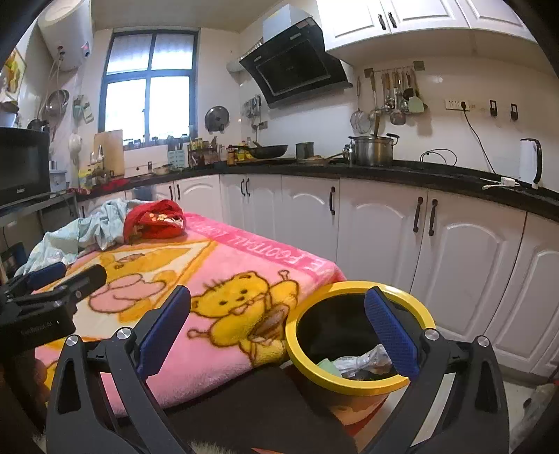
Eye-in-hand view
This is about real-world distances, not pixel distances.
measured distance pixel (313, 285) to pixel (274, 223) - 3 feet.
pixel (362, 95) / pixel (269, 206) distance - 3 feet.
pixel (209, 61) distance from lens - 6 feet.
pixel (274, 223) depth - 4 feet.
